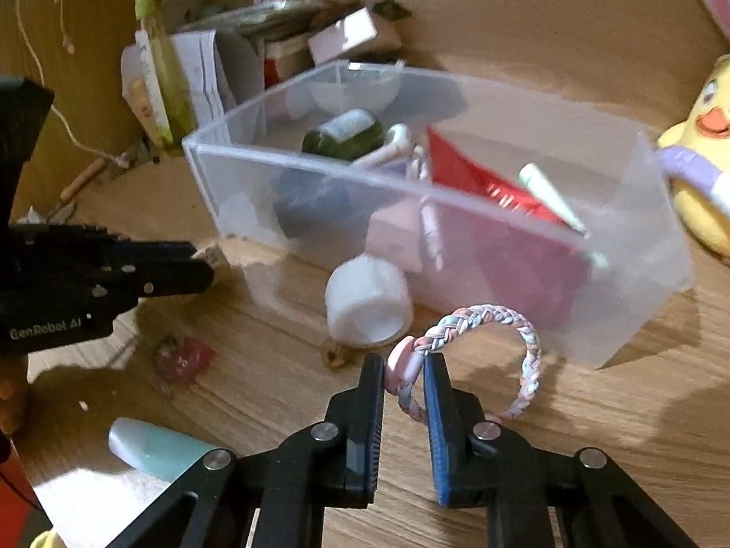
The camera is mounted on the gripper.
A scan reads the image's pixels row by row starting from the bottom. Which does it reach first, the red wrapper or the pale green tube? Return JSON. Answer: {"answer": "the pale green tube"}
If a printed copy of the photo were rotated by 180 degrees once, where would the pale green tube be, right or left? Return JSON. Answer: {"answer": "right"}
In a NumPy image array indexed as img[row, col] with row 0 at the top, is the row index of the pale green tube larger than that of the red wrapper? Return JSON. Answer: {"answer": "yes"}
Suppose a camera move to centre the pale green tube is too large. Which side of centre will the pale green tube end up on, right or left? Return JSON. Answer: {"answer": "right"}
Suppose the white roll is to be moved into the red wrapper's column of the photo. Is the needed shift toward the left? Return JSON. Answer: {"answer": "yes"}
